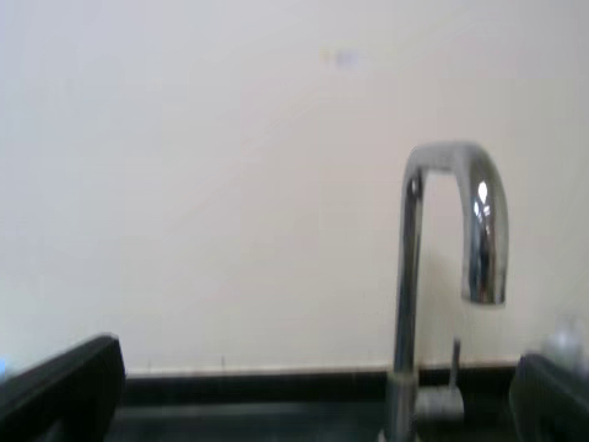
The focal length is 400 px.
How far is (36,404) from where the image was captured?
0.071m

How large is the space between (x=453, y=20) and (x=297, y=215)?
241 mm

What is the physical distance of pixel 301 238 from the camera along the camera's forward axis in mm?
414

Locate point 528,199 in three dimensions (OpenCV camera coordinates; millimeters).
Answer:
(245, -23, 404)

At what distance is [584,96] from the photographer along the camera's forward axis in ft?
1.262

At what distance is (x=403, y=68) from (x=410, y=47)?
0.020 meters

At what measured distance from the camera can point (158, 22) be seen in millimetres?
377

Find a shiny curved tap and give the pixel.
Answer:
(409, 270)

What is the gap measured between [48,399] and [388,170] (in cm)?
36.4

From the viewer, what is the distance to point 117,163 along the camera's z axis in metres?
0.401

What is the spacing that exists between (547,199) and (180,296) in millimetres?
398

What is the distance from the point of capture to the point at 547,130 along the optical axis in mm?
391

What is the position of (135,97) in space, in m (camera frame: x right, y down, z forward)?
(-0.150, -0.117, 0.389)

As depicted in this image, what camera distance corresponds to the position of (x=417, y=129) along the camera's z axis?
0.392m

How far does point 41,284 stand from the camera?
42.4 cm
